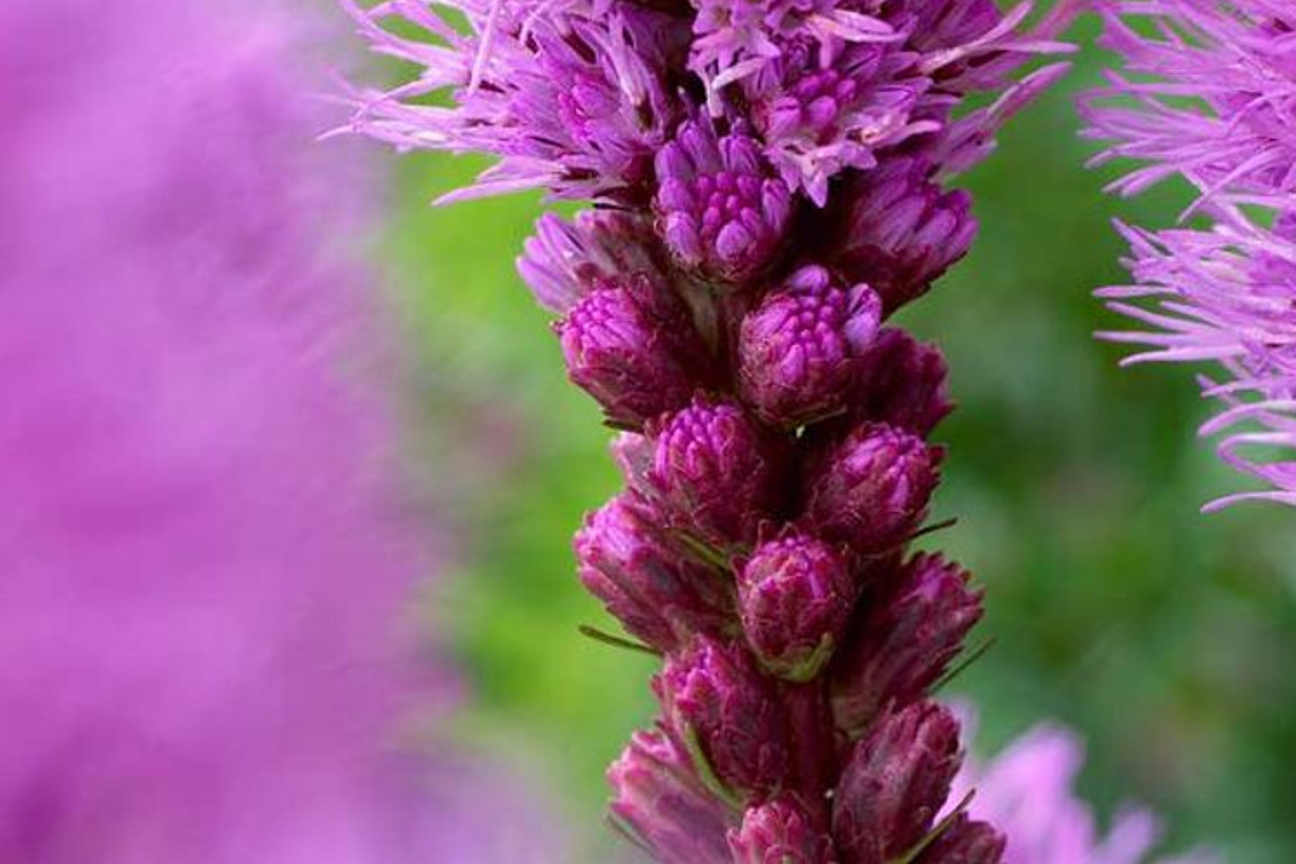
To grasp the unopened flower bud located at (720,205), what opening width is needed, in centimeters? 0.9 cm
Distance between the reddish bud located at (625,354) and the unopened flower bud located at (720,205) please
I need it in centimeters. 1.3 cm
